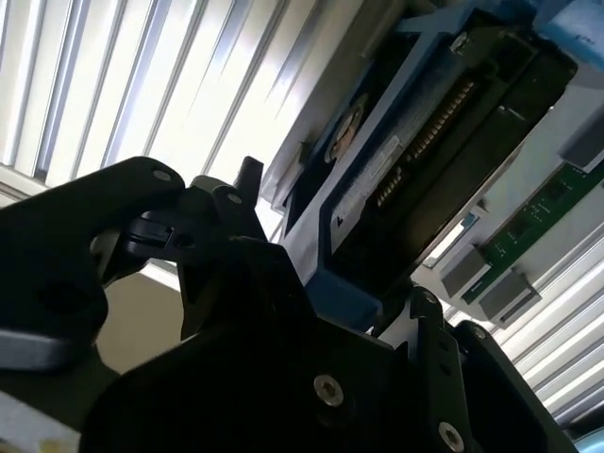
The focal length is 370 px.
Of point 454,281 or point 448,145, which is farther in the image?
point 454,281

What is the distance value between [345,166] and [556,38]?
0.07m

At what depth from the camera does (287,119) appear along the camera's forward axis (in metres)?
0.23

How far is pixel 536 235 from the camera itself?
225 mm

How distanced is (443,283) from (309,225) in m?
0.17

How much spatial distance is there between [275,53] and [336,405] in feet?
0.66

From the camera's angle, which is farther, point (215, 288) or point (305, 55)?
point (305, 55)

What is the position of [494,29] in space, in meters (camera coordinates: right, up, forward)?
(0.039, 0.040, 0.075)

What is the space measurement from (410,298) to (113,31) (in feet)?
0.72

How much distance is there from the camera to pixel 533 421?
85 millimetres

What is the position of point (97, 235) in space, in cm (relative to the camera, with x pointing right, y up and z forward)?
(-4.2, -0.2, 7.7)

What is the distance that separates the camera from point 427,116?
0.09m

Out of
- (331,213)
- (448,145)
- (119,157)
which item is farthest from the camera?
(119,157)

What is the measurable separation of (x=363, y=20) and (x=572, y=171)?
0.15 m

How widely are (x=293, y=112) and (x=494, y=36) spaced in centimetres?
16.4

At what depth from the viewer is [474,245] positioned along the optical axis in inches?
9.79

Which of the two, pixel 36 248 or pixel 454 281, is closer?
pixel 36 248

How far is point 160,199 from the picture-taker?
0.316 feet

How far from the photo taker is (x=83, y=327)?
0.06 meters

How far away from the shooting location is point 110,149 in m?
0.25

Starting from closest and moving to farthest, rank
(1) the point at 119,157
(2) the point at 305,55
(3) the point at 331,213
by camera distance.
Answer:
(3) the point at 331,213 → (2) the point at 305,55 → (1) the point at 119,157

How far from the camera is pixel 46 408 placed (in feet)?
0.17

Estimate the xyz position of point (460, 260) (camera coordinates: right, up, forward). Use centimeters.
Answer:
(10.7, -2.3, 25.2)
